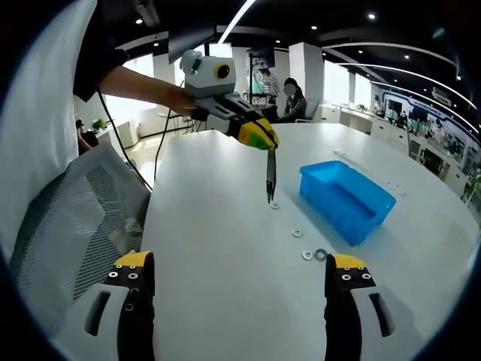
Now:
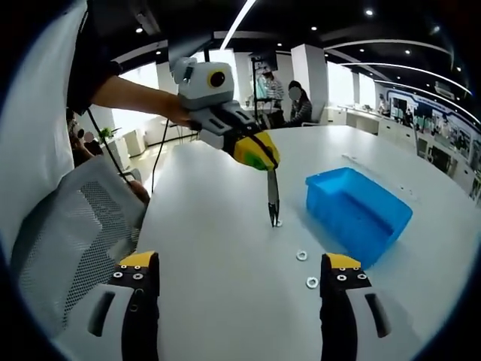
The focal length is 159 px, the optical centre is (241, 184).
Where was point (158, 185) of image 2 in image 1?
[160, 173]
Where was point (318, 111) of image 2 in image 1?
[312, 108]
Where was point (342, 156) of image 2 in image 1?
[333, 152]
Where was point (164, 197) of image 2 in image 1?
[166, 185]
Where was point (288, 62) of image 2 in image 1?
[285, 59]
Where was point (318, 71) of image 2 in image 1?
[314, 70]
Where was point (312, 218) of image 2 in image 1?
[305, 202]
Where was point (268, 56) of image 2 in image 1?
[266, 53]
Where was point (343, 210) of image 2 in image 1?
[332, 195]
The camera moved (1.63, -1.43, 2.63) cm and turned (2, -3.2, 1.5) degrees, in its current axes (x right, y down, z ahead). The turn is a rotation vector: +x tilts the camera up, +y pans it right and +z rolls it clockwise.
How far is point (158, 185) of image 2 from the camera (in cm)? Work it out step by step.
Same point in image 1: (160, 173)
Lens distortion: too large to triangulate
Depth by eye: about 37.8 cm
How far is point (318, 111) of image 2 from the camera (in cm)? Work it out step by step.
Same point in image 1: (312, 108)
Lens distortion: too large to triangulate
Depth by eye: about 189.9 cm
